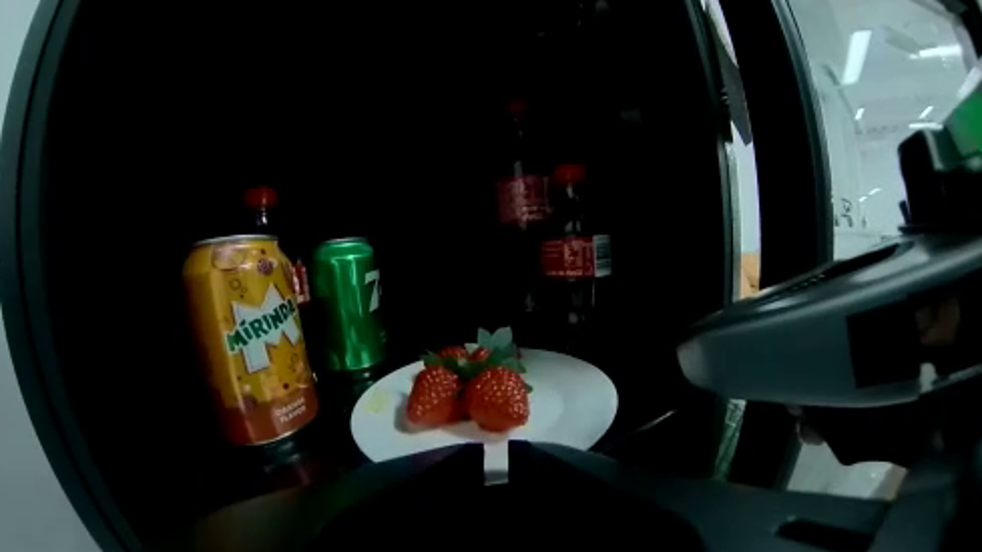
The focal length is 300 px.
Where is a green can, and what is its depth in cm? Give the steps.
Location: (348, 302)
Edge pixels: (316, 308), (380, 302)
Size in the image = √((380 - 316)² + (308 - 302)²) = 64 px
Actual size ≈ 5.0 cm
Depth = focal length · actual size / size in the image = 300 · 5.0 / 64 = 23.4 cm
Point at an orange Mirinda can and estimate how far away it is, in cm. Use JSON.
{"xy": [252, 342], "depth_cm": 11.8}
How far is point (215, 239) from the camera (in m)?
0.110
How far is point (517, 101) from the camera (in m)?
0.255
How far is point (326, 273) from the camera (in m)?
0.210
